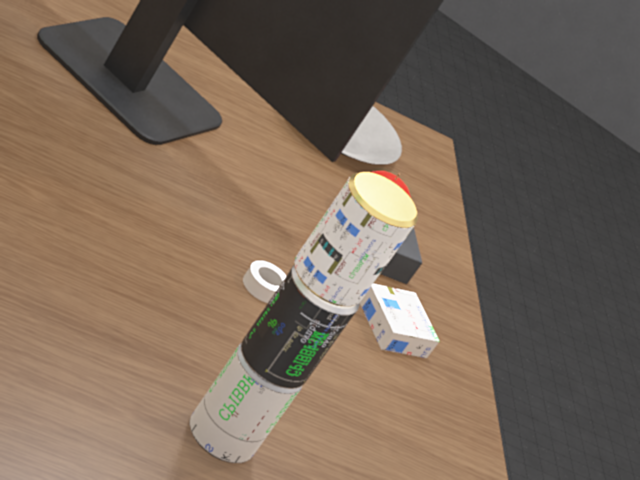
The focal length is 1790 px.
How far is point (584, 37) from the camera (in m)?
5.137
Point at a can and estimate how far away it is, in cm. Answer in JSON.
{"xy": [238, 412], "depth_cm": 174.1}
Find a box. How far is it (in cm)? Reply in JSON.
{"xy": [398, 321], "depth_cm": 209.4}
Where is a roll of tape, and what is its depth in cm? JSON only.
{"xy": [263, 280], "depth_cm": 203.1}
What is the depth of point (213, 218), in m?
2.114
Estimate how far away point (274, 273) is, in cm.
206.1
